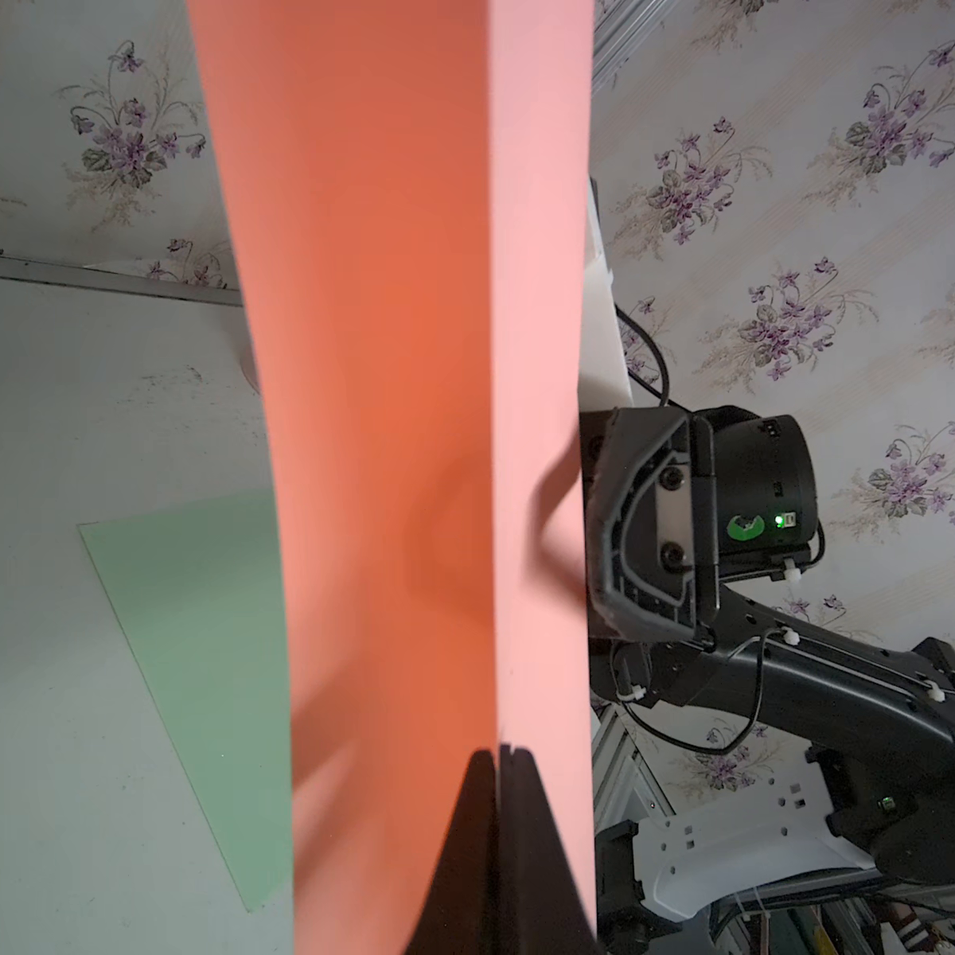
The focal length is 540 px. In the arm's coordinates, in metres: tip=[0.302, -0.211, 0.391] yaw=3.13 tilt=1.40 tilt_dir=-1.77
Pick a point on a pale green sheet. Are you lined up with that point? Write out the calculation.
Pale green sheet: at (189, 662)
Spot straight below the gripper: below the image
Gap right in the image ≈ 0.032 m
Gap up in the image ≈ 0.189 m
Image right, in the arm's axes = (cos(yaw), sin(yaw)) = (cos(3.13), sin(3.13)) = (-1.000, 0.012)
Image up, in the arm's axes = (-sin(yaw), cos(yaw)) = (-0.012, -1.000)
Move = gap right × image right + gap up × image up = 0.032 × (-1.000, 0.012) + 0.189 × (-0.012, -1.000) = (-0.034, -0.189) m
New position = tip + move = (0.302, -0.211) + (-0.034, -0.189) = (0.268, -0.400) m
Distance to move = √((-0.034)² + (-0.189)²) = 0.192 m
Lined up (within 0.02 m)? 0.192 ≥ 0.02, so no
